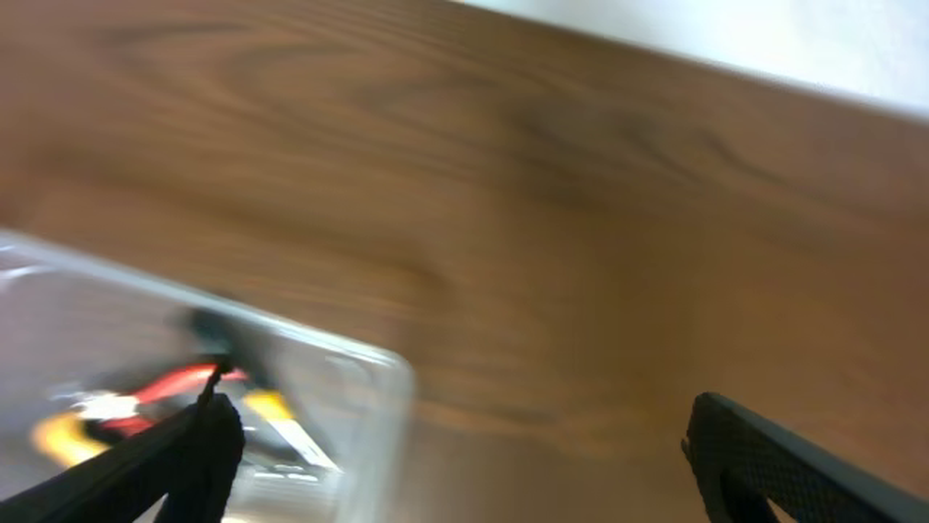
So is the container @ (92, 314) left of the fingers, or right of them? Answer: left
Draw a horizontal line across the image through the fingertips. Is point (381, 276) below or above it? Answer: above
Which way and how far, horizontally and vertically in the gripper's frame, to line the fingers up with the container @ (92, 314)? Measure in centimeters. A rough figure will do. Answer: 26 to the left; 10 down
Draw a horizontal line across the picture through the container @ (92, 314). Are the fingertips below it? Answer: yes
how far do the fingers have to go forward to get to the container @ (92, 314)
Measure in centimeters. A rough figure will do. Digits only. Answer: 21
